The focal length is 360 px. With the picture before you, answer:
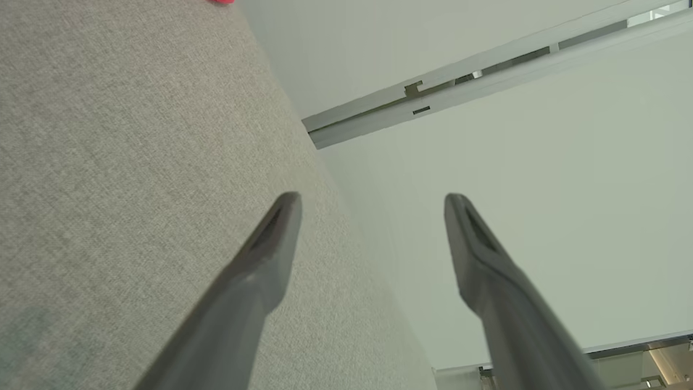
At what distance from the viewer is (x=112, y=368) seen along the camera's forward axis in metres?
0.156

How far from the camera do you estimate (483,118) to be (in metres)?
0.695

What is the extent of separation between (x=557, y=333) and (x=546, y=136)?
757mm

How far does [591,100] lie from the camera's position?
652mm

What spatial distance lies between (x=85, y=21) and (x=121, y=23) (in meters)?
0.023

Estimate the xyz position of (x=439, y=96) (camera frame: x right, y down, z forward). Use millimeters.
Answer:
(183, -193, 679)

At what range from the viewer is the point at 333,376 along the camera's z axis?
0.312 m

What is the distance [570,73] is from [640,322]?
86.9 centimetres

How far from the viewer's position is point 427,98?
0.684 m

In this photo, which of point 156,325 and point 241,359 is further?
point 156,325

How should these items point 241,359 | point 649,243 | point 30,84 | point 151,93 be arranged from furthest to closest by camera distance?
point 649,243 > point 151,93 > point 30,84 > point 241,359

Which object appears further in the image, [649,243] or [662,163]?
[649,243]

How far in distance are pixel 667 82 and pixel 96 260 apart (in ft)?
2.892

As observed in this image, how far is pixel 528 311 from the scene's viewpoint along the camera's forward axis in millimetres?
66

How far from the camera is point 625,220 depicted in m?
0.808

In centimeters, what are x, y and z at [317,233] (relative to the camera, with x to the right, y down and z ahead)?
(-2.9, 3.8, 35.9)

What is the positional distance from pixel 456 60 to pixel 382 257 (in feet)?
1.745

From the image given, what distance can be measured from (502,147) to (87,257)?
0.735m

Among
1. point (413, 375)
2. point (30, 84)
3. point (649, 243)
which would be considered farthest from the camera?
point (649, 243)

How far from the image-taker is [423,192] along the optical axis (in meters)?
0.815

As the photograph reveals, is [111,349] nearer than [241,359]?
No

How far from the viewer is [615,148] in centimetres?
70.4

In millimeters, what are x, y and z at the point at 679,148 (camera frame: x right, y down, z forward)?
(699, -98, 689)
